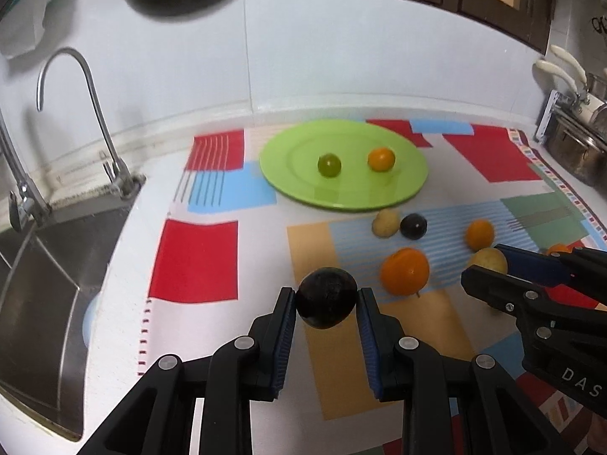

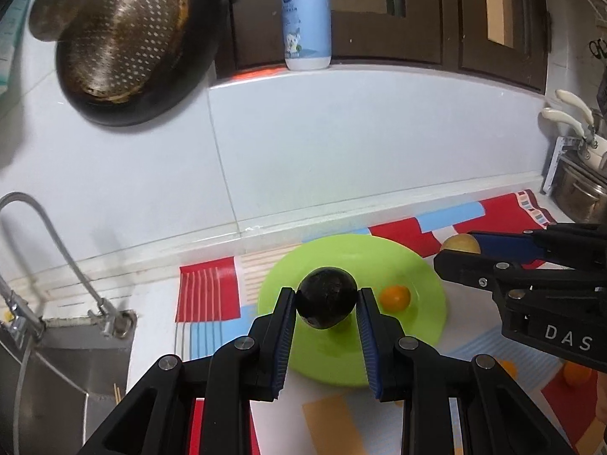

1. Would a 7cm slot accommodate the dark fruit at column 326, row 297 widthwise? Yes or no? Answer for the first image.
yes
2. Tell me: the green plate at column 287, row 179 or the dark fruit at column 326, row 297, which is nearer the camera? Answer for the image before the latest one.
Comparing how far the green plate at column 287, row 179 and the dark fruit at column 326, row 297 are from the camera, the nearer is the dark fruit.
